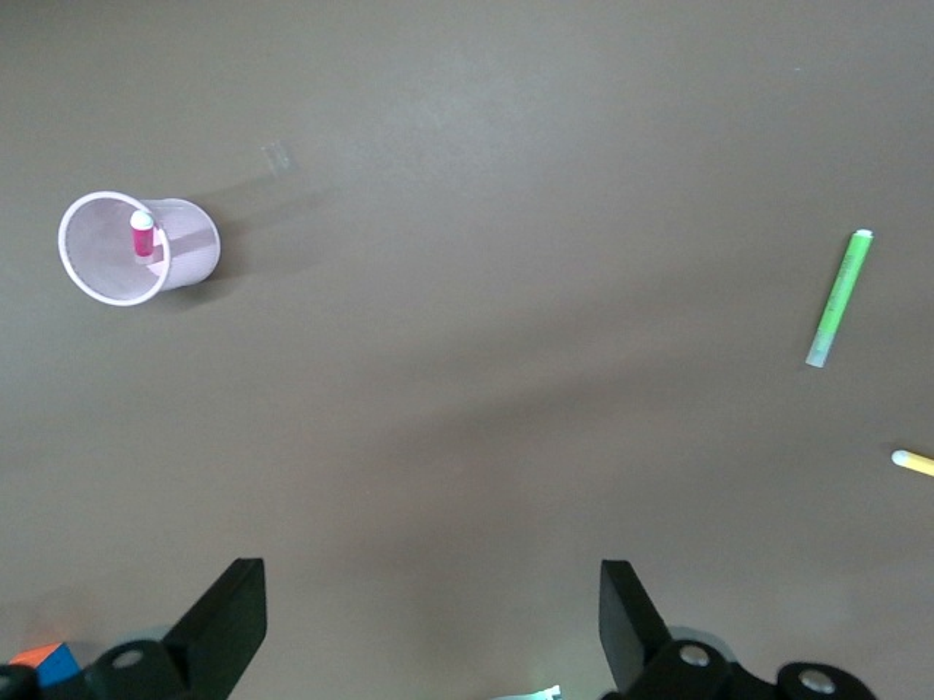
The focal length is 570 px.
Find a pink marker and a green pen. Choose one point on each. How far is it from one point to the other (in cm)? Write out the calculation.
Pink marker: at (140, 222), depth ~ 42.9 cm
Green pen: at (861, 239), depth ~ 51.0 cm
Offset in the image plane ~ 60.8 cm
Depth offset = 51.0 - 42.9 = 8.1 cm
Total distance = sqrt(offset in the image plane**2 + depth offset**2) = sqrt(60.8**2 + 8.1**2) = 61.3 cm
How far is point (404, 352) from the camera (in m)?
0.563
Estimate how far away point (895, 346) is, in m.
0.546
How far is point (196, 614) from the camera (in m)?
0.120
